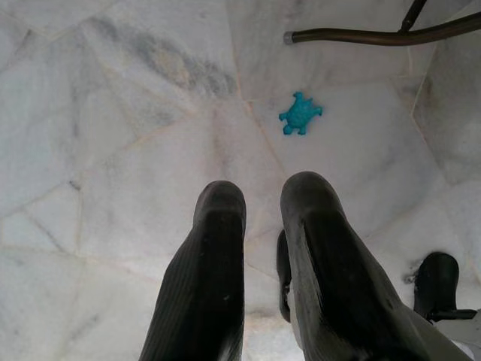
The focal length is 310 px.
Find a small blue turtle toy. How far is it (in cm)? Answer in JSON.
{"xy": [300, 113], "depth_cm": 65.8}
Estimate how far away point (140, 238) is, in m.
0.69
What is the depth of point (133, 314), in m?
0.68
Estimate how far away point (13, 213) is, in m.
0.72
